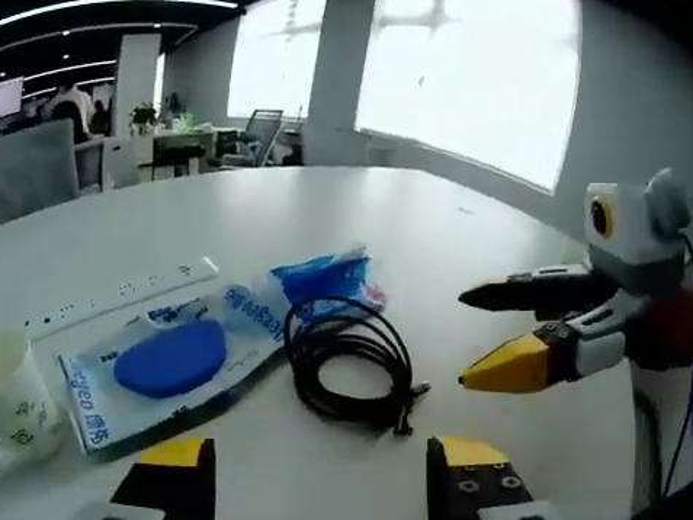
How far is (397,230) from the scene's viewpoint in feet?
1.973

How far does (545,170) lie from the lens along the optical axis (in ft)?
5.443

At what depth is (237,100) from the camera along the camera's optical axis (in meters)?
3.843

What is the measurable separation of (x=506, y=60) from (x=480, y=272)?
6.604 ft

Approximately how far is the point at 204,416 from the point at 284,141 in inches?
105.26

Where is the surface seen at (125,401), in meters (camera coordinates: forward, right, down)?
(0.178, -0.174, 0.106)

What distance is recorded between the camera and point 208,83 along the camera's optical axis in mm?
4219

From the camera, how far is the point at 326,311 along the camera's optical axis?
320mm

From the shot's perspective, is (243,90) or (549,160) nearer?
(549,160)

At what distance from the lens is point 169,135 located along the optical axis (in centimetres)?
255.4

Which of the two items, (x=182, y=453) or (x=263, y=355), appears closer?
(x=182, y=453)

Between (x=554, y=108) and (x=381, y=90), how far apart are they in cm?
145.4

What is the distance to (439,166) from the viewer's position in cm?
220.0

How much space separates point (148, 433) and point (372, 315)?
255 millimetres

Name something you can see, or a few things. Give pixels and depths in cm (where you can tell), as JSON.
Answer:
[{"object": "blue tissue pack", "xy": [321, 276], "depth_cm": 33.6}, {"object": "paper cup", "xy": [7, 391]}, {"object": "white table", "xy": [496, 234], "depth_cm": 73.7}, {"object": "white power strip", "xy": [125, 291], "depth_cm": 31.8}, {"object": "coiled black cable", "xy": [350, 363]}]

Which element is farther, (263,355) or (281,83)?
(281,83)

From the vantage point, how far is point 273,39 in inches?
122.25

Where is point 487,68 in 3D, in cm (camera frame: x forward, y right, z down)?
(172.8, 99.8, -138.9)
